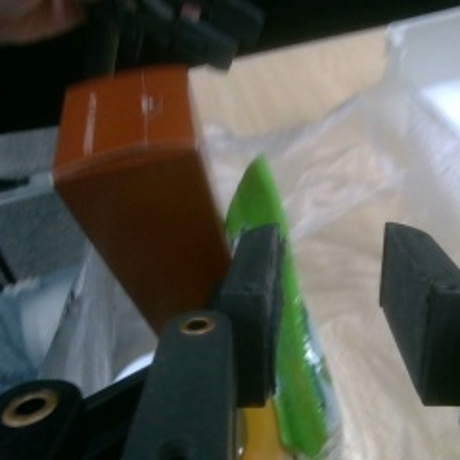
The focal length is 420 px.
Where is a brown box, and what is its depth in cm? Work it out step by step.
Pixel: (129, 177)
Edge pixels: (75, 216), (208, 186)
Apparent size = sqrt((208 - 75)^2 + (216 - 186)^2) = 136 px
Real size ≈ 4.7 cm
Depth = focal length * real size / apparent size = 420 * 4.7 / 136 = 14.5 cm
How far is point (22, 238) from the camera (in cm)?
127.1
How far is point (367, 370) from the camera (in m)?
0.270
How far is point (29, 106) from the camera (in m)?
1.360
